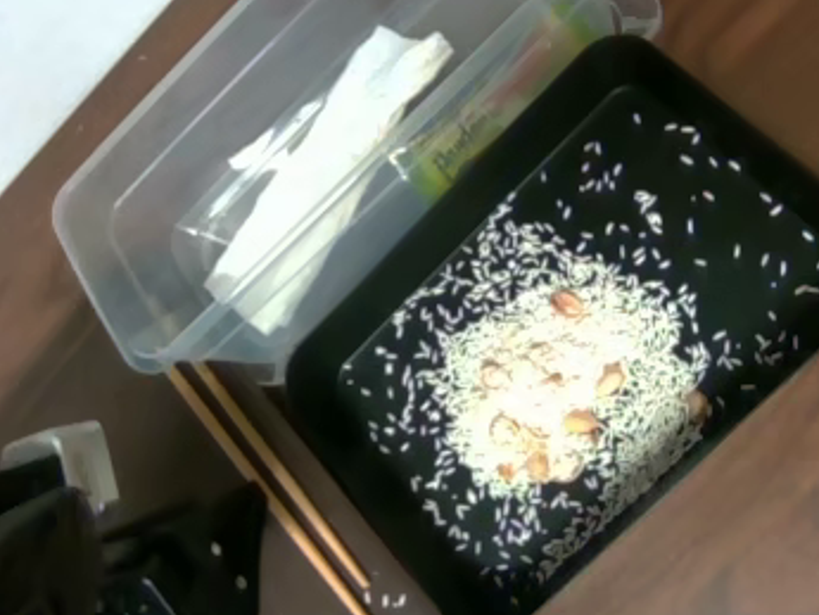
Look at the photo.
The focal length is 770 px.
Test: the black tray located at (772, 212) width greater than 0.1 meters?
Yes
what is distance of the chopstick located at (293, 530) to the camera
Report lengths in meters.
0.445
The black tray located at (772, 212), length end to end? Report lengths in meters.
0.288
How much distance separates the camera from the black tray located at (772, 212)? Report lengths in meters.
0.388
